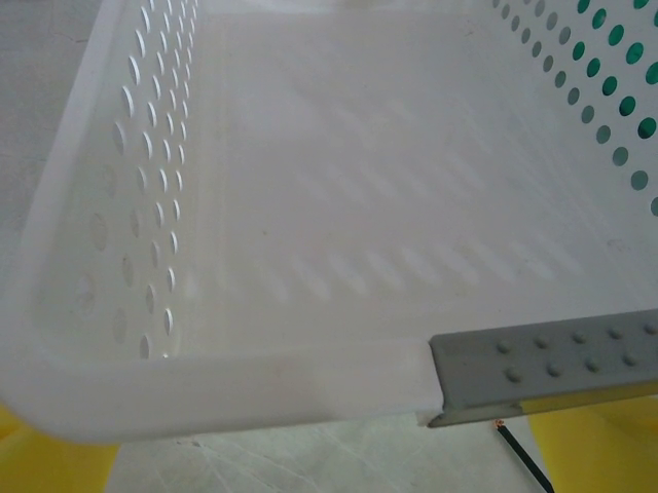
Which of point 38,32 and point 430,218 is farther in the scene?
point 38,32

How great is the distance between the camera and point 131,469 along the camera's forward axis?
0.397 ft

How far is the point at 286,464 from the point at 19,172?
17.7cm

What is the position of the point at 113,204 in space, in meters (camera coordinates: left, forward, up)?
(0.056, 0.107, 0.011)

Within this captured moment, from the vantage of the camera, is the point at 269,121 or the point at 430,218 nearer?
the point at 430,218

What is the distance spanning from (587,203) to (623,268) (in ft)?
0.113

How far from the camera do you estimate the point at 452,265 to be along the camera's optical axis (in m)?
0.164

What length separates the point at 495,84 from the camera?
23.9 cm

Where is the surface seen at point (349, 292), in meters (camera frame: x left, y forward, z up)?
(-0.010, 0.155, -0.017)

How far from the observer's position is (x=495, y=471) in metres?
0.126

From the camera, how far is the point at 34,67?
233 millimetres

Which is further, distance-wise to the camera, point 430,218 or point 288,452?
point 430,218

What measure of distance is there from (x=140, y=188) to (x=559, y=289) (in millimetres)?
160

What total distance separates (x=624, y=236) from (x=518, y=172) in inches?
2.10

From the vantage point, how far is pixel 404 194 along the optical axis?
7.27 inches

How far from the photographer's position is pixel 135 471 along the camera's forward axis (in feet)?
0.396

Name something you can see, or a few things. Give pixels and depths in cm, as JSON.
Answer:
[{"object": "grey studded strip", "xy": [545, 359], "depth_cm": 6.2}]

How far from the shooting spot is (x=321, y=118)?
0.698 ft
